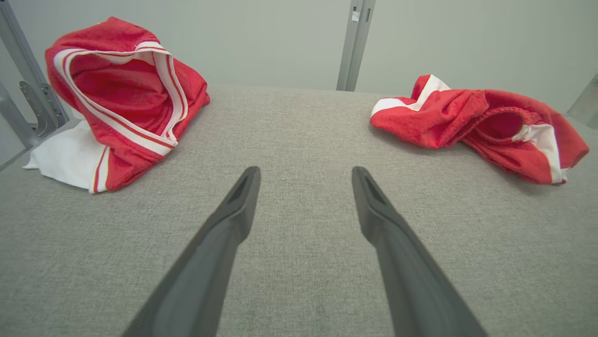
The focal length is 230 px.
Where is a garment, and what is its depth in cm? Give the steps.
Location: (136, 92)
Edge pixels: (85, 187), (145, 29)
Span in the image = √((145 − 85)² + (187 − 29)²) = 169 px
Real span ≈ 17.9 cm
Distance = focal length × real span / span in the image = 230 × 17.9 / 169 = 24.4 cm
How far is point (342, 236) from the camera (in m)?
0.199
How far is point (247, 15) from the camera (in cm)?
65.2
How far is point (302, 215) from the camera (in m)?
0.210
